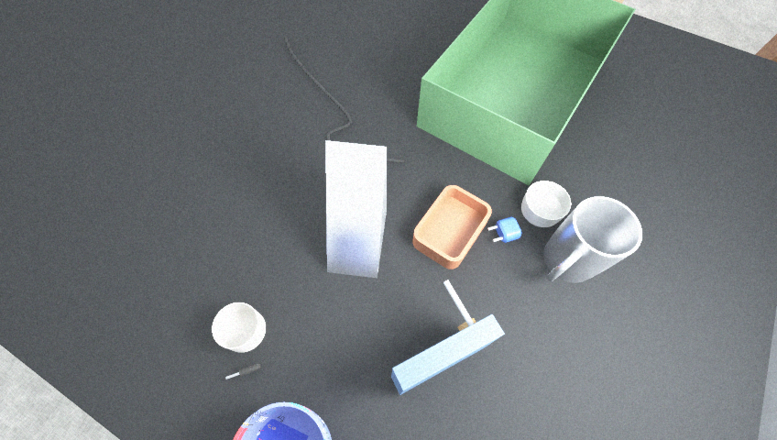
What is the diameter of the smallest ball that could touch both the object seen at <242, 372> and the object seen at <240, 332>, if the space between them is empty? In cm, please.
2.0
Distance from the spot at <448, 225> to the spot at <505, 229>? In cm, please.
8.2
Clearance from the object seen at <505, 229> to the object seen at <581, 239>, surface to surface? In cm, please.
3.8
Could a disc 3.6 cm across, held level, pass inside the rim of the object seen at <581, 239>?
Yes.
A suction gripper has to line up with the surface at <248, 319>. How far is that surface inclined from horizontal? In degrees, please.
0
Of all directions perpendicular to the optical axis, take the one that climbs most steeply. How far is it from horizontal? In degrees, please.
26
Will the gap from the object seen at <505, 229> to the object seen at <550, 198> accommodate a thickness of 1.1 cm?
Yes.
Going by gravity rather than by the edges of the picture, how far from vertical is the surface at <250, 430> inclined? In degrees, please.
3
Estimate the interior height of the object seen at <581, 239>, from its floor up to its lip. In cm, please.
10.7
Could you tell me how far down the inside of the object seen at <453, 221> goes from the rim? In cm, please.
2.6
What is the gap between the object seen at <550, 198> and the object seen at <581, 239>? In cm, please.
1.2
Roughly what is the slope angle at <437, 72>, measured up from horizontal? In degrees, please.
90
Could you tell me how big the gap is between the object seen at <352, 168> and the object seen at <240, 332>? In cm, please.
10.4
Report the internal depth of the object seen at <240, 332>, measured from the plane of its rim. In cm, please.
3.4
